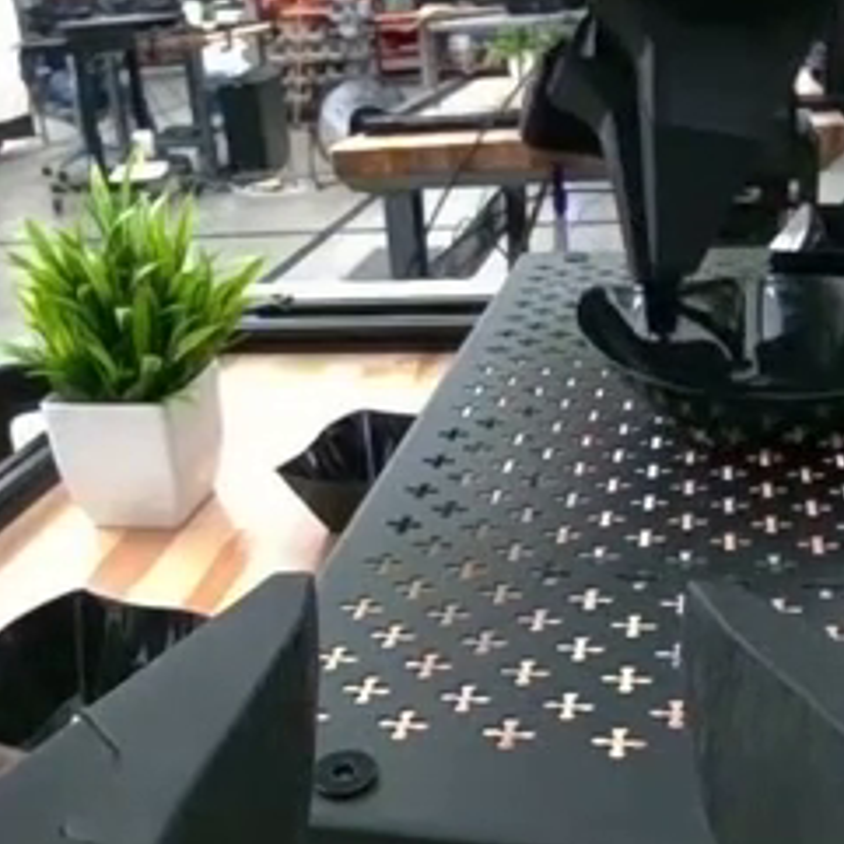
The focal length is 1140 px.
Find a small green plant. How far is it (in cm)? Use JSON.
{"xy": [134, 306], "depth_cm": 54.2}
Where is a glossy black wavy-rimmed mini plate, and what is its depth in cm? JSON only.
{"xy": [64, 656], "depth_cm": 44.0}
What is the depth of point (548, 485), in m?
0.263
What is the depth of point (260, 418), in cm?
73.0
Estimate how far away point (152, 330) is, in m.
0.548
